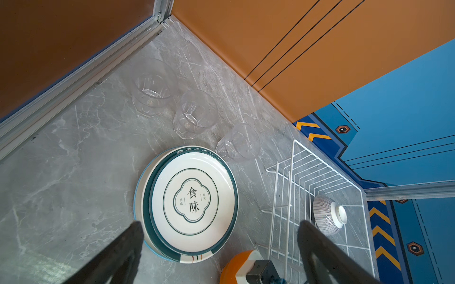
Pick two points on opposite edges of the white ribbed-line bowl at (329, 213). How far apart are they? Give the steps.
Actual size ≈ 8.9 cm
Edge pixels: (314, 218), (343, 209)
Size in pixels = √((343 - 314)² + (218 - 209)²) = 30 px
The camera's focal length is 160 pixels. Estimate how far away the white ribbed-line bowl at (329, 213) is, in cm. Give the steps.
Depth = focal length × actual size / size in pixels = 160 × 8.9 / 30 = 47.5 cm
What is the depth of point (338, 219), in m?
0.477
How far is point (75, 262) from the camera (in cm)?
23.2
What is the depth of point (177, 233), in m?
0.283
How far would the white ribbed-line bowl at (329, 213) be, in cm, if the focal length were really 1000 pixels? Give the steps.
Depth = focal length × actual size / size in pixels = 1000 × 8.9 / 30 = 296.7 cm
